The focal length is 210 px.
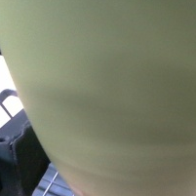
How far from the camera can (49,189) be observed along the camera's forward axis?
9.74 inches

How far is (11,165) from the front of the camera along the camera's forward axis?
2.83 inches

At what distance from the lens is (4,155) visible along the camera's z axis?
0.071 meters

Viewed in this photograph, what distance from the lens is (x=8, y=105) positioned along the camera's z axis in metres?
0.372

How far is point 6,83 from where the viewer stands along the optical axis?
0.423 meters

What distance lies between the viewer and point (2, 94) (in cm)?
23.3
